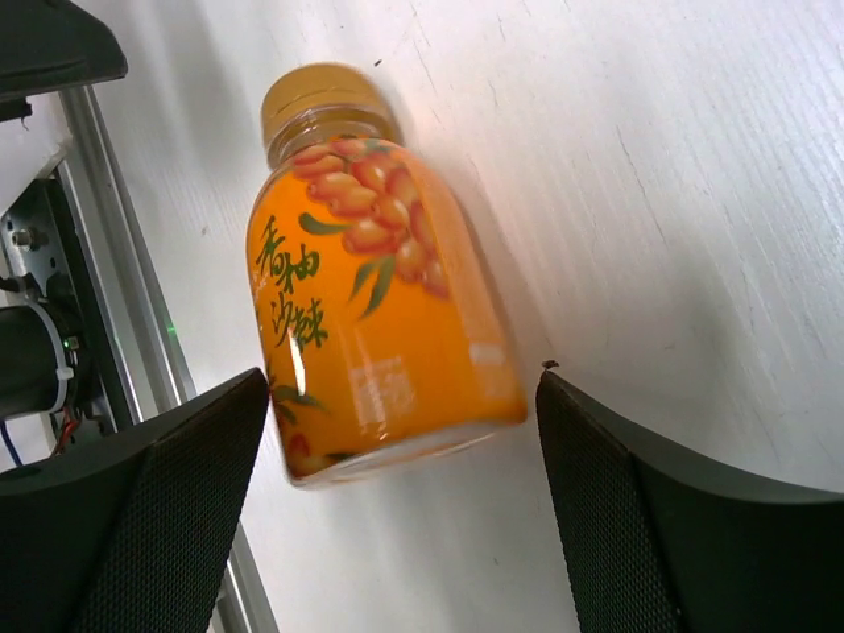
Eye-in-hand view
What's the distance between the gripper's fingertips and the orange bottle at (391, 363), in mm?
34
